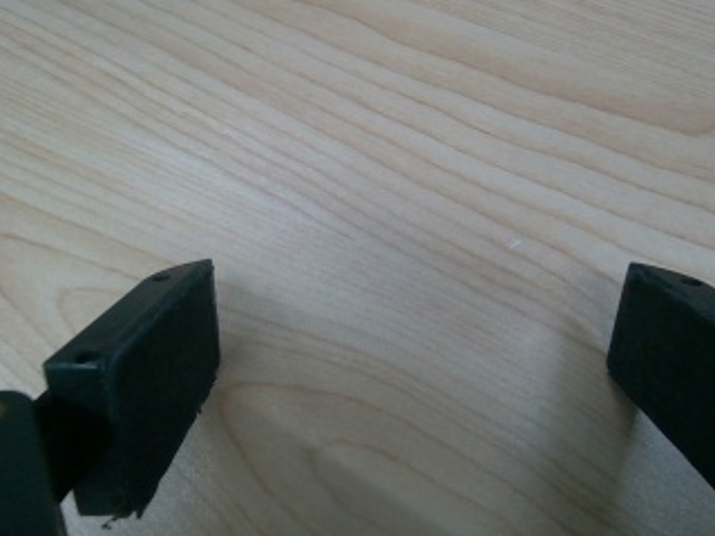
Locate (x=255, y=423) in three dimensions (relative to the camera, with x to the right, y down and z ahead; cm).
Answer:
(-2.0, 3.1, 9.7)

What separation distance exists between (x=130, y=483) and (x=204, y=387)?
0.101ft

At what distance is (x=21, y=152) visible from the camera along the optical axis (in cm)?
13.0

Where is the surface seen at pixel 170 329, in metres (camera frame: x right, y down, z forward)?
(-0.028, 0.009, 0.073)

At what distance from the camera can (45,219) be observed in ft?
0.39

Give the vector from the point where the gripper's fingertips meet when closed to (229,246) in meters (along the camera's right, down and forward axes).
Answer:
(-0.041, -0.011, 0.003)

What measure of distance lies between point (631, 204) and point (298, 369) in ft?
0.29

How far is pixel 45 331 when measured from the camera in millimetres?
106

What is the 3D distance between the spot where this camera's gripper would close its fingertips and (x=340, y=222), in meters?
0.02

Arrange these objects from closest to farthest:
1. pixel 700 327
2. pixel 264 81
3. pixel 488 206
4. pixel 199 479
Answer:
pixel 700 327
pixel 199 479
pixel 488 206
pixel 264 81

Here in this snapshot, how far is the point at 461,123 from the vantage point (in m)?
0.13

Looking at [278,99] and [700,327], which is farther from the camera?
[278,99]

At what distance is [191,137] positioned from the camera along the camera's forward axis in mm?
131

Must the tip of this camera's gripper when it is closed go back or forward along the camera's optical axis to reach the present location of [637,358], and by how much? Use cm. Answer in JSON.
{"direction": "back", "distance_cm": 3.1}

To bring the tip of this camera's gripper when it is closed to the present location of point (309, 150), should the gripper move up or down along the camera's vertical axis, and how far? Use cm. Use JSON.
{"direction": "up", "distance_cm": 3.7}

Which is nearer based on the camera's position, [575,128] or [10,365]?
[10,365]

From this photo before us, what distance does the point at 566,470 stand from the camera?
92mm

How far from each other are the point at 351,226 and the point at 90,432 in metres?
0.07

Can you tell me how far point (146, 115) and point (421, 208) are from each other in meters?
0.08

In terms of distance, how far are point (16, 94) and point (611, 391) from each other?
0.17m

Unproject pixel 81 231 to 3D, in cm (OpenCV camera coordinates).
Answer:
(-6.6, -0.9, 11.8)

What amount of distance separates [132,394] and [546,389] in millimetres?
77

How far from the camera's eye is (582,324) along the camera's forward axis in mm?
105

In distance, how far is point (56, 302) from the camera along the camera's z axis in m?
0.11

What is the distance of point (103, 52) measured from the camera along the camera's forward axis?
0.484ft

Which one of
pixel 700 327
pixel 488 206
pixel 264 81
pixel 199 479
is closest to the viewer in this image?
pixel 700 327

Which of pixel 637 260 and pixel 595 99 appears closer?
pixel 637 260
